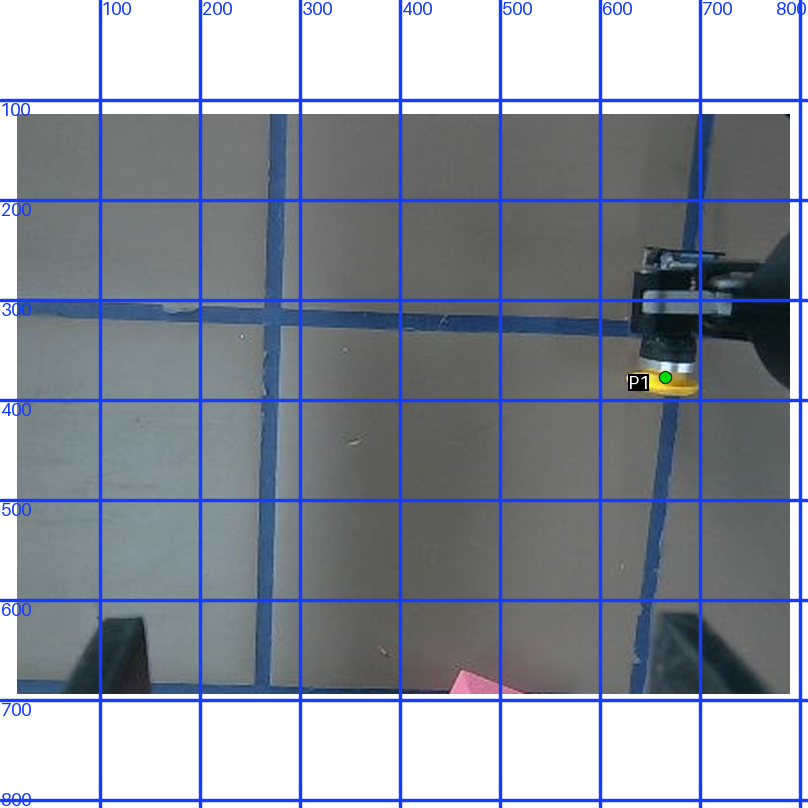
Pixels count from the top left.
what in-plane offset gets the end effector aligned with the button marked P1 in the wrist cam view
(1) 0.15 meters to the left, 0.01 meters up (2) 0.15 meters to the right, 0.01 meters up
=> (2)
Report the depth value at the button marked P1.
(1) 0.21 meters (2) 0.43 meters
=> (2)
